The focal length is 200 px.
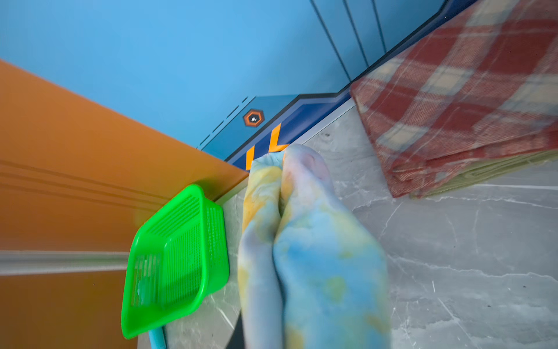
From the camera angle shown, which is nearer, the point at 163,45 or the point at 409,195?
the point at 163,45

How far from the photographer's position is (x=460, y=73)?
25.4 cm

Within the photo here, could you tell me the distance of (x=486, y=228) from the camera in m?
0.24

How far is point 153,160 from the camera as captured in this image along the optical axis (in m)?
0.42

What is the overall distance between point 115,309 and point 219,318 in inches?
18.97

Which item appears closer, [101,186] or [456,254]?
[456,254]

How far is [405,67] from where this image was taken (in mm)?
304

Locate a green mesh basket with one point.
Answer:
[180, 256]

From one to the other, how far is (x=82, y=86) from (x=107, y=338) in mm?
739

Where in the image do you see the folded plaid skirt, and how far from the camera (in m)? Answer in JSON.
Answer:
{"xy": [468, 90], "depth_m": 0.240}

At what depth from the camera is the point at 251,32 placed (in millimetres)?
285

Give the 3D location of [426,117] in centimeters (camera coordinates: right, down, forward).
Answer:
(20.4, -6.3, 25.8)

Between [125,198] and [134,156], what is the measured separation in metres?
0.16

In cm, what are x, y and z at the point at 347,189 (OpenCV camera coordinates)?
(13.6, 3.5, 35.3)

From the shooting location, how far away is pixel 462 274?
0.782 ft

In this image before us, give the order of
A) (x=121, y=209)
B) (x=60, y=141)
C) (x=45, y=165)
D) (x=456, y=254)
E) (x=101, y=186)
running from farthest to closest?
(x=121, y=209)
(x=101, y=186)
(x=45, y=165)
(x=60, y=141)
(x=456, y=254)

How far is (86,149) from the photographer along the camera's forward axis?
35.8 centimetres

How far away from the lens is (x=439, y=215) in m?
0.27

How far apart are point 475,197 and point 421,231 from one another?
0.07m
